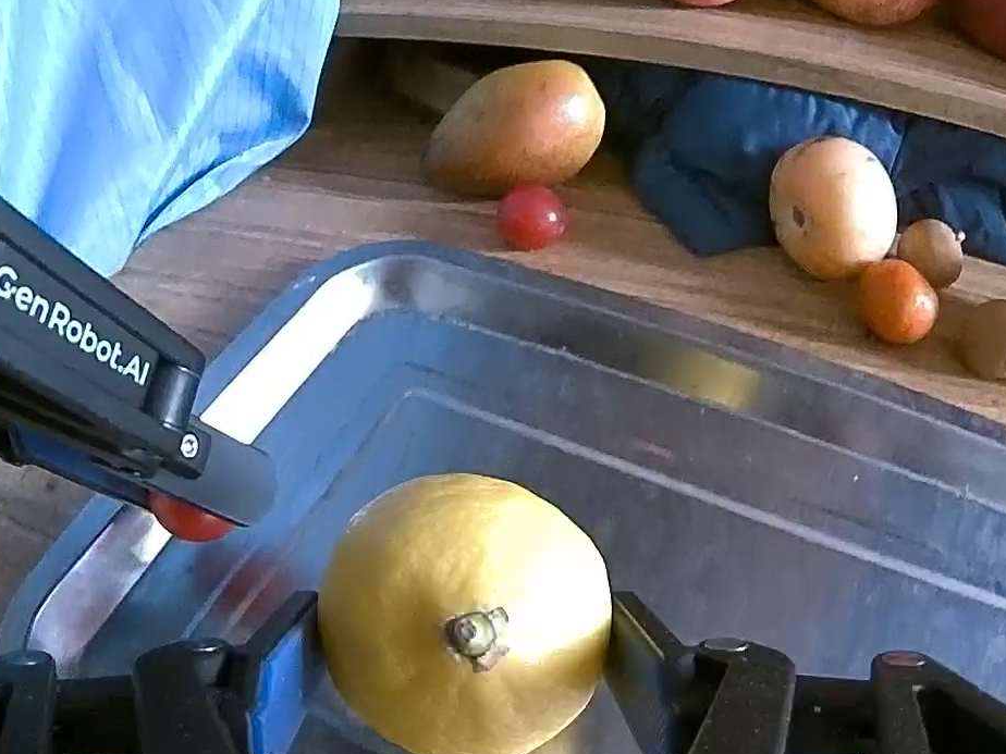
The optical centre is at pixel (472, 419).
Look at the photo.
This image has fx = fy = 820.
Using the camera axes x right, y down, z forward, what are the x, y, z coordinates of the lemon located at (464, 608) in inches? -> [0.0, 1.1, 4.6]
